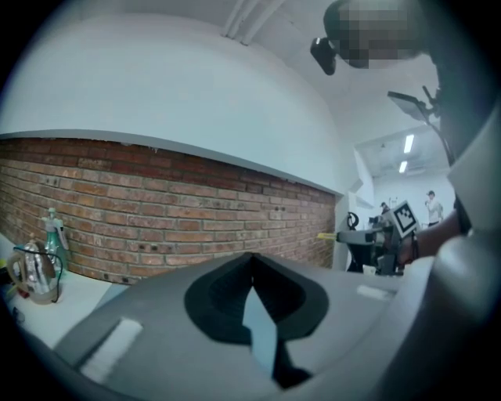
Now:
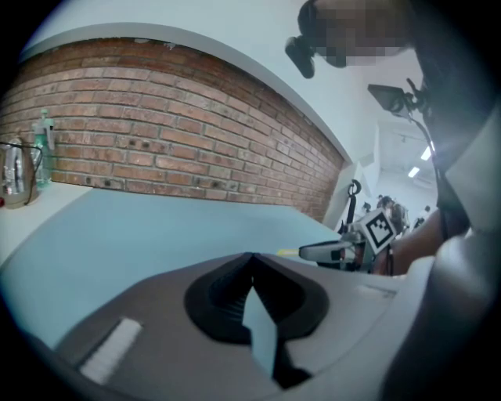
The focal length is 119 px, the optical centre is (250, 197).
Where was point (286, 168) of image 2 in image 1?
[282, 231]
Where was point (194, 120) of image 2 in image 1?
[192, 219]
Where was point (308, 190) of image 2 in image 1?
[308, 240]
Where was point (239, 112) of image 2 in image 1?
[229, 200]
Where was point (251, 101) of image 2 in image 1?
[238, 186]
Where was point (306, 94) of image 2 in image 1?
[283, 165]
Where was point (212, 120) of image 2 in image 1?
[208, 215]
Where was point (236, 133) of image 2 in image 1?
[230, 220]
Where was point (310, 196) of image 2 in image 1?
[312, 243]
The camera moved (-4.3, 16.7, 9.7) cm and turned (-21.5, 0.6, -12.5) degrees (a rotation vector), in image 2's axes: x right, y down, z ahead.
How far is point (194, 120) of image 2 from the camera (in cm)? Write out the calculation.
Match in image 1: (192, 219)
Lens distortion: too large to triangulate
Estimated depth: about 41.9 cm
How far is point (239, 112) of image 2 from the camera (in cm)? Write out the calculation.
Match in image 1: (229, 200)
Lens distortion: too large to triangulate
Estimated depth: about 49.6 cm
